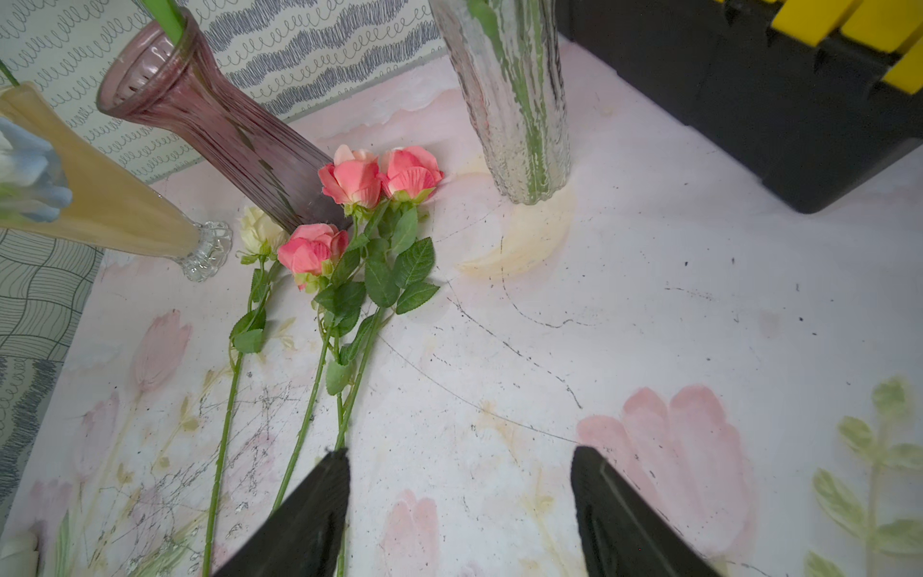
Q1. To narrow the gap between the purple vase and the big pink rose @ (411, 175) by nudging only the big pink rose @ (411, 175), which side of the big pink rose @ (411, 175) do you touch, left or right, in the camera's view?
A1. right

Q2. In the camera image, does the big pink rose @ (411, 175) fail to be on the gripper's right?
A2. yes

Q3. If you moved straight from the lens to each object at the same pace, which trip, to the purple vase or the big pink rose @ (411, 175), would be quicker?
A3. the purple vase

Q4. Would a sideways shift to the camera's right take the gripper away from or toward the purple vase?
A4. away from

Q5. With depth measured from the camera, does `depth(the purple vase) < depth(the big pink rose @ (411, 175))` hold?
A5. yes

